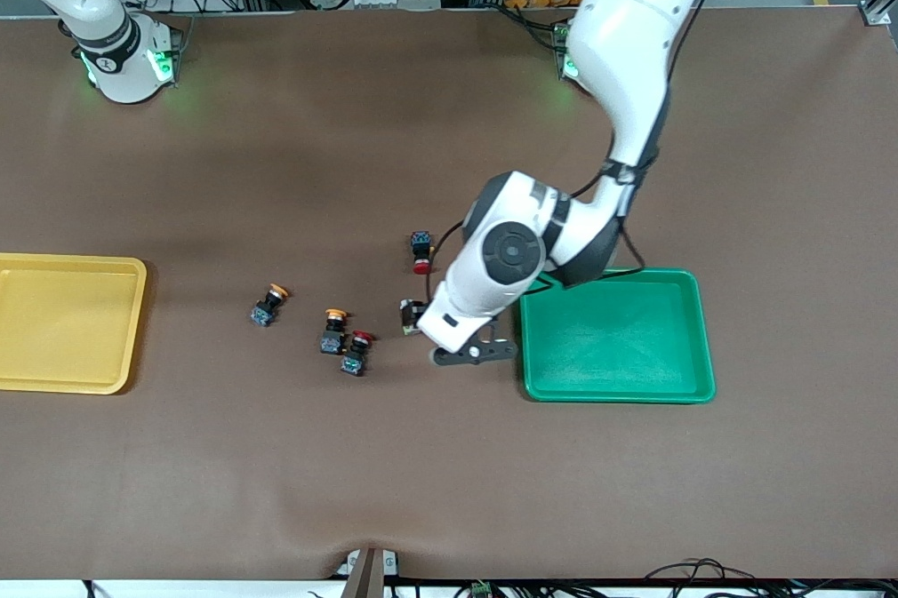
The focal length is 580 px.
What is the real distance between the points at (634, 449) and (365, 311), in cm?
53.2
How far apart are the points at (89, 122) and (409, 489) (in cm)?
101.4
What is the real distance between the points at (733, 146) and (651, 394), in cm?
58.7
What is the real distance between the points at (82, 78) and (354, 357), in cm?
87.9
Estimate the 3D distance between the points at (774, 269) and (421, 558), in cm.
86.4
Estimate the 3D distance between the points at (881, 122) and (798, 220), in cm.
32.8
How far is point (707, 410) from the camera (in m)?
1.030
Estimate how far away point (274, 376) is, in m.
1.068
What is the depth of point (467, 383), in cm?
105.4
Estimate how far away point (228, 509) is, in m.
0.988
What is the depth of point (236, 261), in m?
1.146
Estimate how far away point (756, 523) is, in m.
0.962
